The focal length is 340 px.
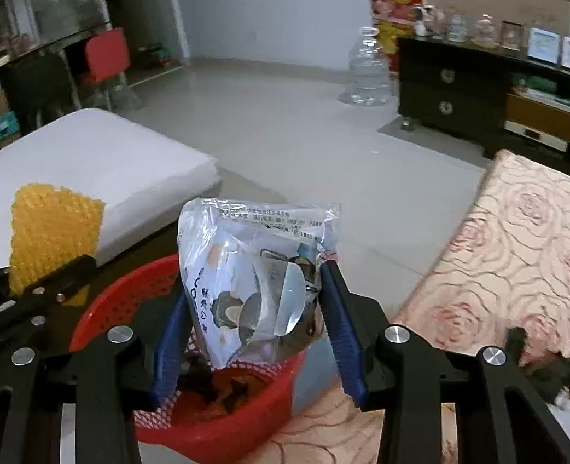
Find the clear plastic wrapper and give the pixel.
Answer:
(257,273)

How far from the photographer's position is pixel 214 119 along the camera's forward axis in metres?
1.874

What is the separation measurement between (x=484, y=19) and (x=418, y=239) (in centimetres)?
92.1

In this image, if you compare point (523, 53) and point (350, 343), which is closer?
point (350, 343)

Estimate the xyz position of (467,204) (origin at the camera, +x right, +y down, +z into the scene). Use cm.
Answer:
(62.7, -7.8, 103.4)

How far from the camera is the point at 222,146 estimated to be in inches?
62.45

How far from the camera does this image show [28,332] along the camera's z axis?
0.350 feet

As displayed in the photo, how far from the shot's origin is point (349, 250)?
0.965 m

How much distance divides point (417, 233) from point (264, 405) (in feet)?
2.920

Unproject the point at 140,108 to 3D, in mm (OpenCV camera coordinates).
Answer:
(-1131, -951, 2356)

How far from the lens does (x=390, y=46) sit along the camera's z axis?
5.424ft

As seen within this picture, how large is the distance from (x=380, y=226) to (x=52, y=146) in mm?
983

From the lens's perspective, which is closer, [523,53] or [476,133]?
[523,53]

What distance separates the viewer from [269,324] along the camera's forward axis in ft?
0.342

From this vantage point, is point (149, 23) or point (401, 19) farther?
point (149, 23)

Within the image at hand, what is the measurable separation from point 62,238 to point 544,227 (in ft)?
1.754

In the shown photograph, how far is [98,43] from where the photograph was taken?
1.752 m

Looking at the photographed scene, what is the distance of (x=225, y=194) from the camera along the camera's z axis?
4.122ft
